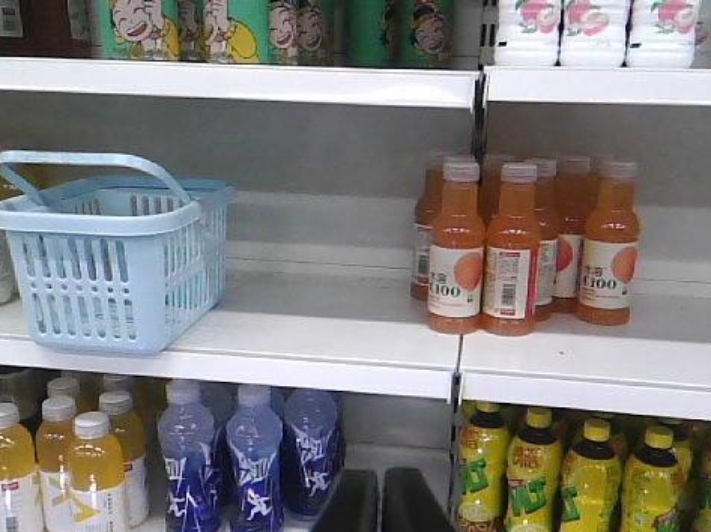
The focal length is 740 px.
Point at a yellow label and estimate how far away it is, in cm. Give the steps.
Position in the image: (589, 480)
Edge pixels: (563, 502), (612, 510)
Apparent size = sqrt((612 - 563)^2 + (510 - 502)^2) = 50 px
Real size: about 5.6 cm
Distance from the camera = focal length * real size / apparent size = 740 * 5.6 / 50 = 82.9 cm
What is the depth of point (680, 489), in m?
0.863
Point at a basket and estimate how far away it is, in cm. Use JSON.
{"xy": [116, 254], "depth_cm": 74.2}
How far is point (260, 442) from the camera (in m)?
0.921
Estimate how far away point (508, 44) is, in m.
0.737
